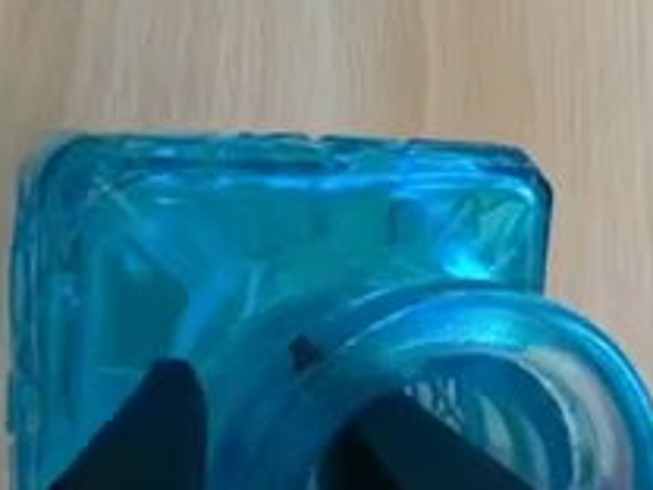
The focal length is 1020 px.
depth gap point x=635, y=190 vs point x=105, y=281: 0.16 metres.
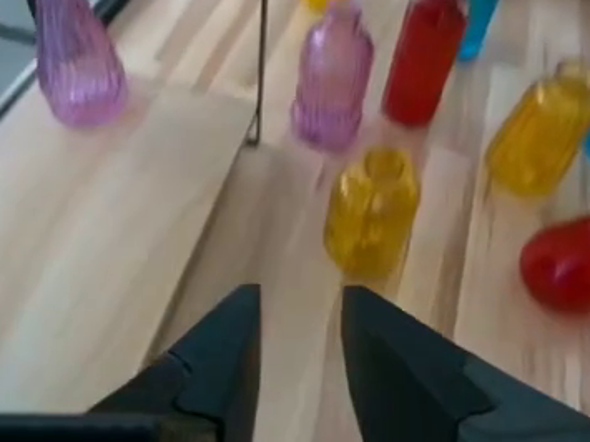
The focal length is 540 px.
depth gap point x=117, y=98 vs point x=316, y=421: 0.08 metres.
